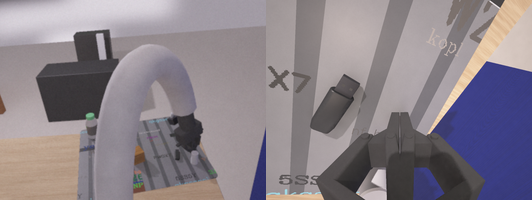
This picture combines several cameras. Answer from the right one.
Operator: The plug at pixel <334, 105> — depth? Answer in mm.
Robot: Around 84 mm.
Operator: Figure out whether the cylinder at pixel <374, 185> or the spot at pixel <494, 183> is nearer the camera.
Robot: The cylinder at pixel <374, 185>.
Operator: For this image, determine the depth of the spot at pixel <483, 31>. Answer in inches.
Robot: Around 3.5 in.
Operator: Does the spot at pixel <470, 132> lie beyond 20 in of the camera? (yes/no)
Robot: No.
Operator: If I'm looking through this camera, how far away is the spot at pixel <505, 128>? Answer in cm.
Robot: Around 31.3 cm.
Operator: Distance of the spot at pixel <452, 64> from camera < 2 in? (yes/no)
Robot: No.
